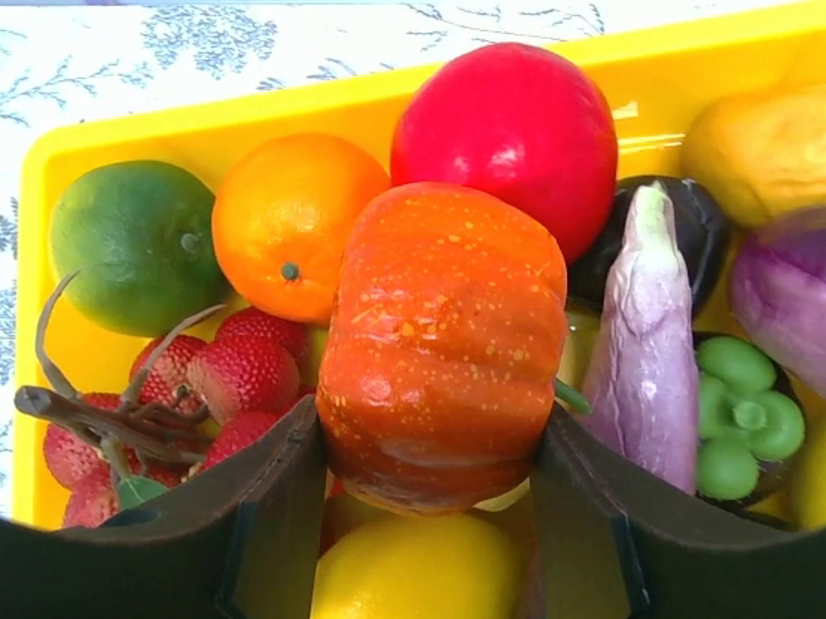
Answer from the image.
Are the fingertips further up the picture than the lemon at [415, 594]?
yes
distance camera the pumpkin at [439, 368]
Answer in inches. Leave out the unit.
4.5
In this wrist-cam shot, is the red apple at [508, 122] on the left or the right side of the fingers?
right
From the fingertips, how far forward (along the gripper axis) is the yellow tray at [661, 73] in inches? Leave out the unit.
5.0
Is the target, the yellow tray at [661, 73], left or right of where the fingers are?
right
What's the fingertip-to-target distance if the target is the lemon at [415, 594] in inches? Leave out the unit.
3.2
